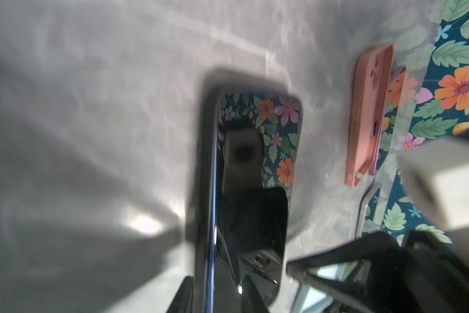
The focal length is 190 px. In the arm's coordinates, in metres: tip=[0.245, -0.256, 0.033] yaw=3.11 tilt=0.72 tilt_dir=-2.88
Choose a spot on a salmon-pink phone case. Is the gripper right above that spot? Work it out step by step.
Salmon-pink phone case: at (368, 115)
Going straight down, the gripper lands at: (217, 288)
Error right in the picture ≈ 0.268 m
Error up in the picture ≈ 0.078 m
Picture right, in the arm's axes = (cos(yaw), sin(yaw)) = (cos(3.11), sin(3.11)) = (-1.000, 0.032)
Picture up, in the arm's axes = (-sin(yaw), cos(yaw)) = (-0.032, -1.000)
Move = error right × picture right + error up × picture up = 0.268 × (-1.000, 0.032) + 0.078 × (-0.032, -1.000) = (-0.270, -0.069) m
Goal = tip + move = (0.245, -0.256) + (-0.270, -0.069) = (-0.025, -0.325) m
Length of the move = √((-0.270)² + (-0.069)²) = 0.279 m
Lined up (within 0.02 m)? 0.279 ≥ 0.02, so no
